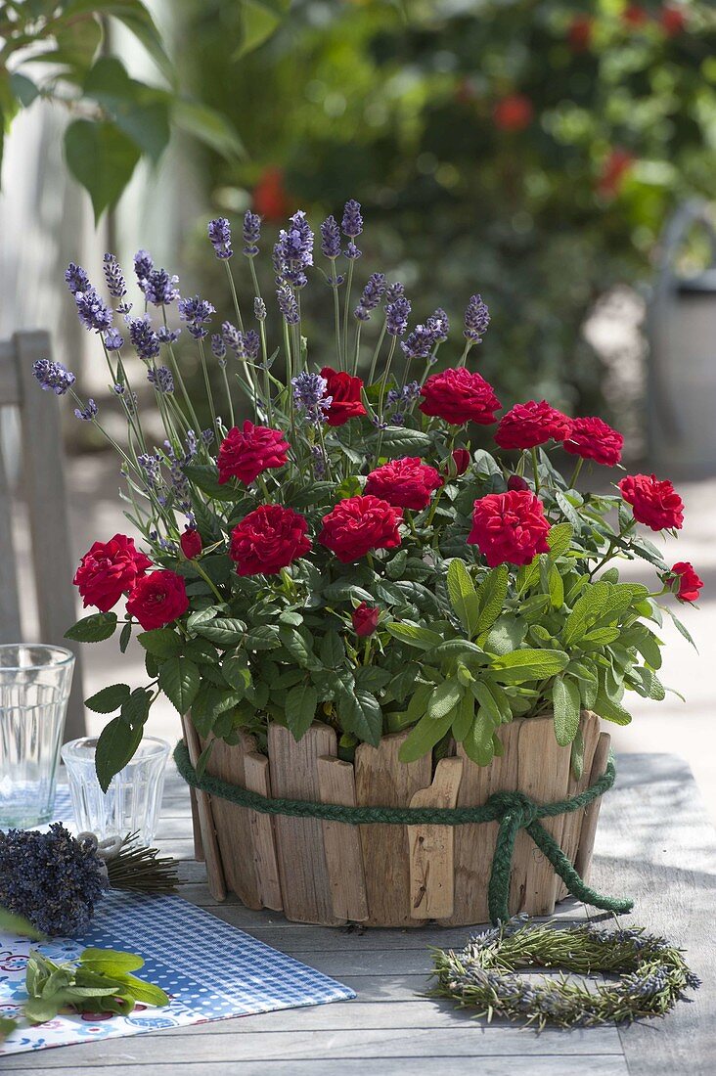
By my estimate, the wooden tub planter is 1.39 m from the camera.
The potted rose plant is at a depth of 1.39 m.
The potted rose plant seen at [364, 584] and the small glass tumbler seen at [120, 793] are 0.26 m apart.
